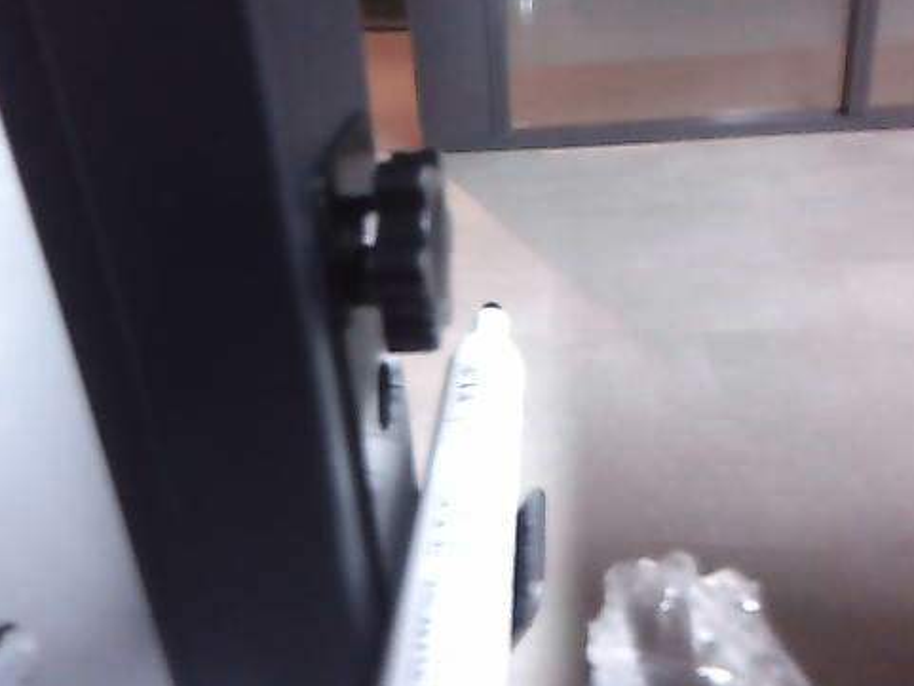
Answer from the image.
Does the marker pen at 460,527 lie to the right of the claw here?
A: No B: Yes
B
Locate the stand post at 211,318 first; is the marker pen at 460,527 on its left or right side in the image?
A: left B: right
B
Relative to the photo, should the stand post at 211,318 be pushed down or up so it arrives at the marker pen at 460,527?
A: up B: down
B
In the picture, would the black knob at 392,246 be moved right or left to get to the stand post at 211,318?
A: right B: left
B
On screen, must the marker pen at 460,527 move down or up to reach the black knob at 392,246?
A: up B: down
A
